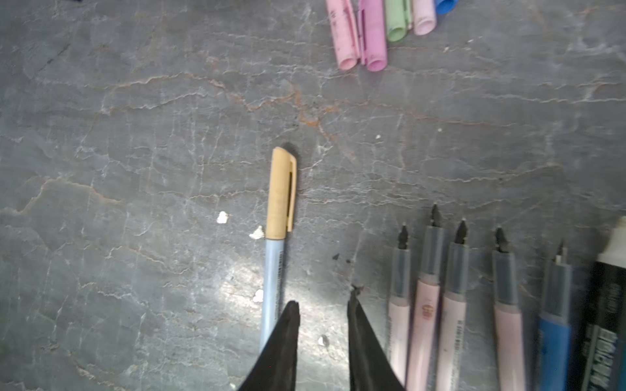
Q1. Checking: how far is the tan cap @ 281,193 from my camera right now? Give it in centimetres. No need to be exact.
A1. 15 centimetres

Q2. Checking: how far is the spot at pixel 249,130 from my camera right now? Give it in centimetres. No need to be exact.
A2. 17 centimetres

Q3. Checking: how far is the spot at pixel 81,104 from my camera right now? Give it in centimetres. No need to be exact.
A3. 19 centimetres

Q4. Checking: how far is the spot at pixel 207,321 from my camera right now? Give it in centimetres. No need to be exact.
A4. 16 centimetres

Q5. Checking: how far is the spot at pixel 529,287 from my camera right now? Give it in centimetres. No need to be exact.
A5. 13 centimetres

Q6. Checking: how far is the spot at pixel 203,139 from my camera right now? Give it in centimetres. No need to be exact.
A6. 17 centimetres

